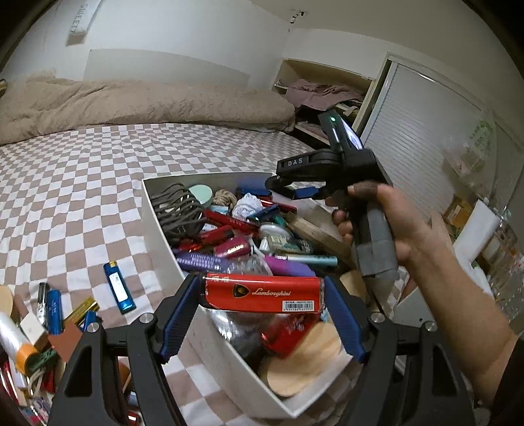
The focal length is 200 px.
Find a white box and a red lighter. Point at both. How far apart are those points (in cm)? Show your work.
White box: pixel (230, 370), depth ≈ 12.3 cm
Red lighter: pixel (228, 292), depth ≈ 10.5 cm
Gap in the image plane ≈ 7.4 cm
Depth gap = 12.3 - 10.5 = 1.8 cm
Distance = sqrt(gap in the image plane^2 + depth gap^2) = sqrt(7.4^2 + 1.8^2) = 7.6 cm
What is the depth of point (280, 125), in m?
1.224
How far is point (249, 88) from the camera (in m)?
1.169
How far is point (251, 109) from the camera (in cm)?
103.3
